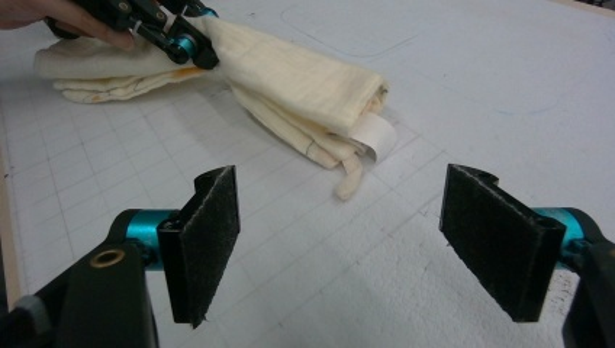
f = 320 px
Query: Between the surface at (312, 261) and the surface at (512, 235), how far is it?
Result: 0.106 m
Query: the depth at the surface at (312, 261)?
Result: 0.162 m
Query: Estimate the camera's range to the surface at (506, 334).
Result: 0.135 m
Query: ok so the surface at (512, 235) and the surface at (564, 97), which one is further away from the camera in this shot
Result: the surface at (564, 97)
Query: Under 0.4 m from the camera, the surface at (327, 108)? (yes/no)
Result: yes
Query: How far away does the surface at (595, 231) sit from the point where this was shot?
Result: 0.068 m
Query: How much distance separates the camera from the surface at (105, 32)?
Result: 0.221 m
